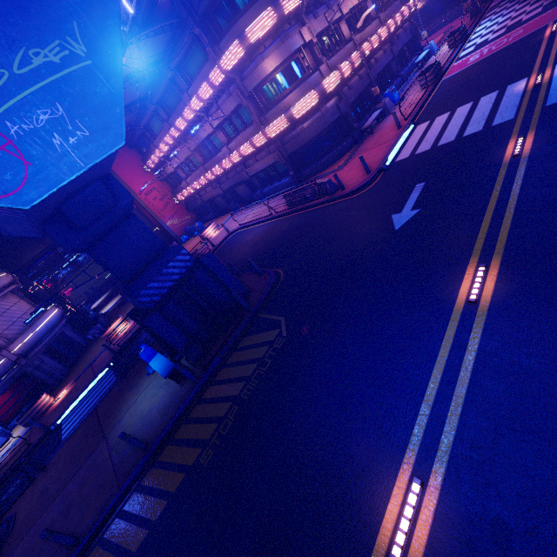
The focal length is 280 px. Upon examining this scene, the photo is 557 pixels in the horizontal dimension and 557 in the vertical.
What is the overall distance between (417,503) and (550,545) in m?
1.58

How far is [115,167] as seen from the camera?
3166cm

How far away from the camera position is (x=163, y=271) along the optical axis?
11.7m

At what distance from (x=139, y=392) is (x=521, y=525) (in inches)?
539

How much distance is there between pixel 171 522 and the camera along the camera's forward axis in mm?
7137

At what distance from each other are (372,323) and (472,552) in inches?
184

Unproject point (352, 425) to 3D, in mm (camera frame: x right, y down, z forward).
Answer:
(1625, 3203, 6082)

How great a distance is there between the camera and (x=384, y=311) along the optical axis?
784cm

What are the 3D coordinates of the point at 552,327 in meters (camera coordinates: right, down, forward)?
(5.04, 0.91, 5.13)

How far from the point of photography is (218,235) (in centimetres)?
2684

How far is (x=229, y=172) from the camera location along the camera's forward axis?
2688 cm

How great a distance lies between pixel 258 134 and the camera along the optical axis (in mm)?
20234

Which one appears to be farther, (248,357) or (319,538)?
(248,357)

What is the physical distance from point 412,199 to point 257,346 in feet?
27.3

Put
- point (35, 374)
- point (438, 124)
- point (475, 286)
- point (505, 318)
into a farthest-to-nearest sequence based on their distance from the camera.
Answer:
1. point (35, 374)
2. point (438, 124)
3. point (475, 286)
4. point (505, 318)

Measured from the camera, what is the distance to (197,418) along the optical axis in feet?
31.0

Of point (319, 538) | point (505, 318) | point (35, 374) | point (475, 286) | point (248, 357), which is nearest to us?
point (319, 538)

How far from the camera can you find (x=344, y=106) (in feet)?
63.0

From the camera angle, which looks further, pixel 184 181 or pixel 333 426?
pixel 184 181

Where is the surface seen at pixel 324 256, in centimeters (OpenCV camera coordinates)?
(198, -96, 1205)

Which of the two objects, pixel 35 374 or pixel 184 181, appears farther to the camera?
pixel 184 181

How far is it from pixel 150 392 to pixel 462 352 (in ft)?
39.8

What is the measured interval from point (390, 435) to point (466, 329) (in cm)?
281
